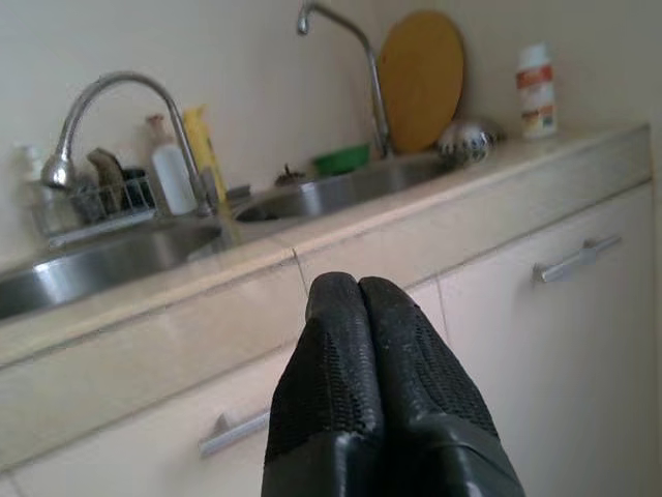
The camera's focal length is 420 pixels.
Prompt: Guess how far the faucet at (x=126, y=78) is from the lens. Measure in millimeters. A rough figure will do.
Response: 653

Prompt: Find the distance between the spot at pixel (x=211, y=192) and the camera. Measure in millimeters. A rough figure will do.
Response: 739

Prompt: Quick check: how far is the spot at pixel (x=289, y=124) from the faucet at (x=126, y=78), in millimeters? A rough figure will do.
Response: 350

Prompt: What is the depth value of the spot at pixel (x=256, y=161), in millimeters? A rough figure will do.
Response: 904

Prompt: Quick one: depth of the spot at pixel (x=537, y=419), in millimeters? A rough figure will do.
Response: 549

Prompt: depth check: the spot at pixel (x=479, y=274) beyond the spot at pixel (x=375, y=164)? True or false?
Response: false

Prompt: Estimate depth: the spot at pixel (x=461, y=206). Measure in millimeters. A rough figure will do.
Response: 432

